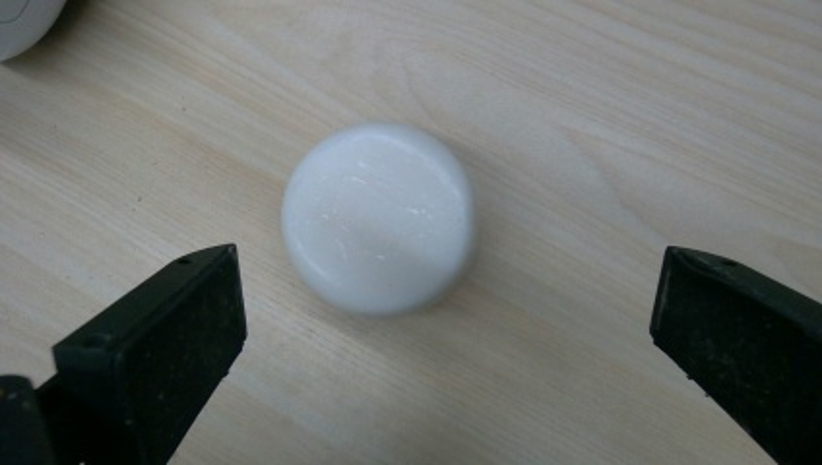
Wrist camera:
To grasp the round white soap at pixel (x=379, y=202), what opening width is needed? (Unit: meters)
0.062m.
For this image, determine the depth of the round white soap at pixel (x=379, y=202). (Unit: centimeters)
13.7cm.
